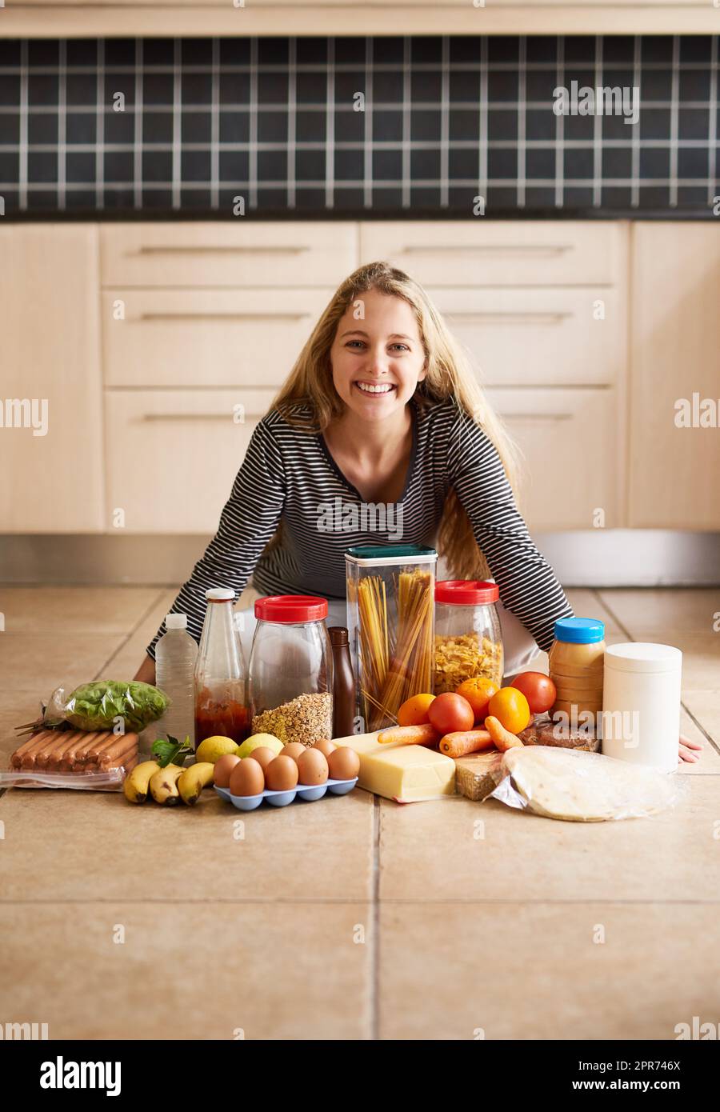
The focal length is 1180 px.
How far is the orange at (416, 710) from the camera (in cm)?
181.1
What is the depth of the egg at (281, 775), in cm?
162.3
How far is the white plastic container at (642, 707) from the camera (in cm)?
172.9
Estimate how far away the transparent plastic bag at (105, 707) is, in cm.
180.1
